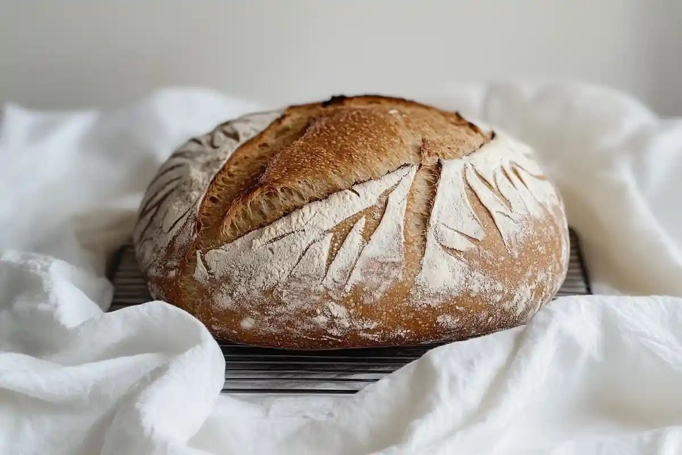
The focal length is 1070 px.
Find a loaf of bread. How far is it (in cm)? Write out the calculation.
Location: (352, 228)
Edges: (137, 225), (566, 228)
Size in pixels = sqrt((566 - 137)^2 + (228 - 225)^2) = 429 px
True size ≈ 24.3 cm
Depth = focal length * true size / size in pixels = 1070 * 24.3 / 429 = 60.6 cm
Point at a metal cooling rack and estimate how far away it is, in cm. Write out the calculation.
Location: (300, 362)
Edges: (112, 307), (590, 290)
Size in pixels = sqrt((590 - 112)^2 + (307 - 290)^2) = 478 px
True size ≈ 27.4 cm
Depth = focal length * true size / size in pixels = 1070 * 27.4 / 478 = 61.3 cm
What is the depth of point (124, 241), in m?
0.744
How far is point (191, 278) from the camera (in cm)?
61.0
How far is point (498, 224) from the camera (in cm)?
60.9
